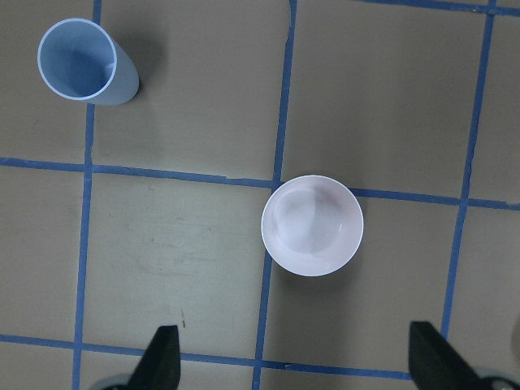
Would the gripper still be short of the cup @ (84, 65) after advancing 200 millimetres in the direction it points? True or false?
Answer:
True.
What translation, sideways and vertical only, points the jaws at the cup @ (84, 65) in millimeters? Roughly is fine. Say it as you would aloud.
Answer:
Two hundred twenty-four millimetres to the left, one hundred eighty-two millimetres up.
